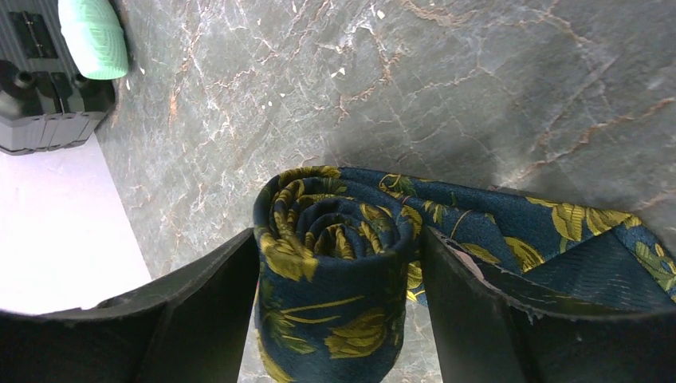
(1) Could you estimate how far pixel (x=292, y=301) is from the camera, in inches?
Solution: approx. 4.1 inches
(2) Distance of pixel (x=514, y=263) from the lens, in inches?
Solution: approx. 4.8 inches
(3) Measure the straight-line distance from pixel (x=292, y=219) to pixel (x=292, y=301). (in inches)
Solution: approx. 1.4 inches
(4) If you measured straight from pixel (x=468, y=334) to pixel (x=363, y=275) with a ruler, what would you get, in inches?
Solution: approx. 1.3 inches
(5) Depth order question: does pixel (x=292, y=219) come after pixel (x=615, y=52) going away from the camera? True or false?
Solution: true
(6) Checking: how far is pixel (x=468, y=334) from my camera right now, in inches?
Solution: approx. 3.6 inches
(7) Find the distance between pixel (x=514, y=263) and pixel (x=615, y=52). (in inches)
Solution: approx. 2.9 inches
